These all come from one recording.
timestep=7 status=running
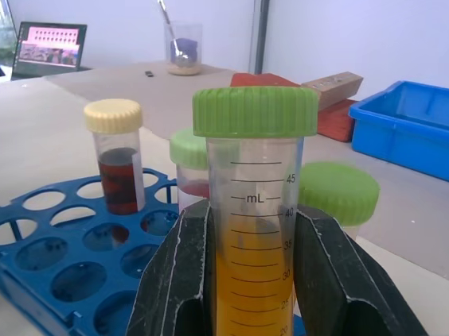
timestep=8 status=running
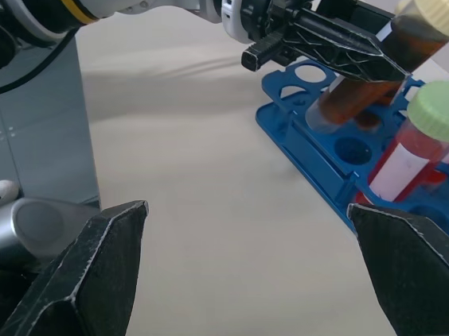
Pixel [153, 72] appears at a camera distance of three hundred thirty-eight millimetres.
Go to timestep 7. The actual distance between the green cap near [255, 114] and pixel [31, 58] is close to one thousand two hundred fifty-two millimetres.
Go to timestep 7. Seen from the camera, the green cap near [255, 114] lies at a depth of seventy-three millimetres.
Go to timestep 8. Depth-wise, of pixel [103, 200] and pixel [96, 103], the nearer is pixel [103, 200].
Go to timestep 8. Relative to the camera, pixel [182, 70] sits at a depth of three hundred forty-one millimetres.
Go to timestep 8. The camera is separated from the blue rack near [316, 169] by two hundred fifty-one millimetres.
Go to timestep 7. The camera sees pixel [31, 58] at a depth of one thousand seventy-one millimetres.
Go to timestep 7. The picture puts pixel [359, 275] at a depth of sixty-two millimetres.
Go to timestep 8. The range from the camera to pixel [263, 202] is two hundred fifty millimetres.
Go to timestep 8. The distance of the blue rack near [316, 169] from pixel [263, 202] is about forty-nine millimetres.
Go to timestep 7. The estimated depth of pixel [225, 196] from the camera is eighty-three millimetres.
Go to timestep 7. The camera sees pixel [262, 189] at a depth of seventy-nine millimetres.
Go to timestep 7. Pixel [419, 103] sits five hundred twenty-seven millimetres from the camera.
